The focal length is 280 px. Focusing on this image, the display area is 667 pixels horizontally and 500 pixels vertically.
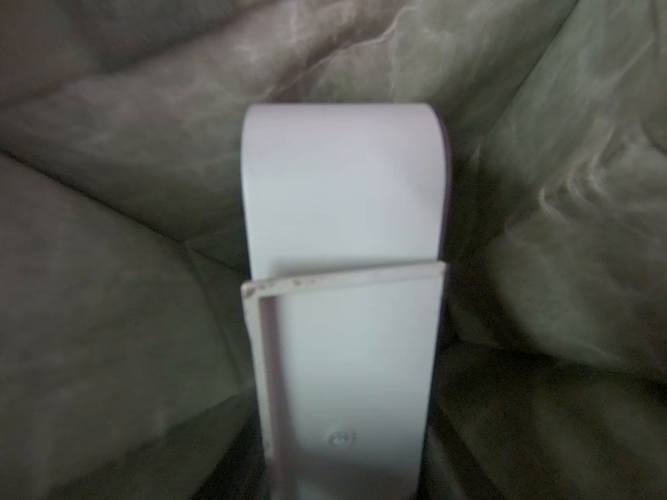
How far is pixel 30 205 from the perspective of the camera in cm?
9.0

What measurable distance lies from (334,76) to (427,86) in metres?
0.032

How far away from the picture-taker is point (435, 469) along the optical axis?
0.069 meters

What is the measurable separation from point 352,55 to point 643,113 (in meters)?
0.078

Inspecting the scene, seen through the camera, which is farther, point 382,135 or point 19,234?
point 19,234

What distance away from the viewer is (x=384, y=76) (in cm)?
9.1

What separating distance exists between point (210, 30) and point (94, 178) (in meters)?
0.063

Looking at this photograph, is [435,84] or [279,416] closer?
[279,416]

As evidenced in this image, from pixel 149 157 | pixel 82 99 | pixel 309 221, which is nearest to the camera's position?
pixel 309 221

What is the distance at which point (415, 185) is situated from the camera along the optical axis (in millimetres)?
56

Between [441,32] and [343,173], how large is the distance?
0.064 m

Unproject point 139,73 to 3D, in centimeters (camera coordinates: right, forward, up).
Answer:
(-5.2, 7.8, 4.4)

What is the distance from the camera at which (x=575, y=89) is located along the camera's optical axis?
0.269 ft

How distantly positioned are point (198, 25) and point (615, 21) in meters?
0.112

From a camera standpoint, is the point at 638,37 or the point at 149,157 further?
the point at 149,157

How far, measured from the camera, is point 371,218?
0.056 meters

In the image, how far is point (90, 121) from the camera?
8.2cm

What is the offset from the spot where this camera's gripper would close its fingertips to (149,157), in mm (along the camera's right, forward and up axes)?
(-68, 2, 79)

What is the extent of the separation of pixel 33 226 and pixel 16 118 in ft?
0.098

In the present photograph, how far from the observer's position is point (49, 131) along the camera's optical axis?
0.082m

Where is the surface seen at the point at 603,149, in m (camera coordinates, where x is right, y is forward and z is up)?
(0.074, 0.073, 0.026)

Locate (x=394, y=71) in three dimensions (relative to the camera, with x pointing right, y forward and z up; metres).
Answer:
(0.020, 0.090, 0.055)

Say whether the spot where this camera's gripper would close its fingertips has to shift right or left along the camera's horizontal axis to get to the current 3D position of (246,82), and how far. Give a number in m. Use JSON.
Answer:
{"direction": "left", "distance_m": 0.032}

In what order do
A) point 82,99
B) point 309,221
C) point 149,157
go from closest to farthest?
point 309,221 < point 82,99 < point 149,157

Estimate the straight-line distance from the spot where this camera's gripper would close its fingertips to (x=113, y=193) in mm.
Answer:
112

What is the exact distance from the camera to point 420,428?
0.221ft
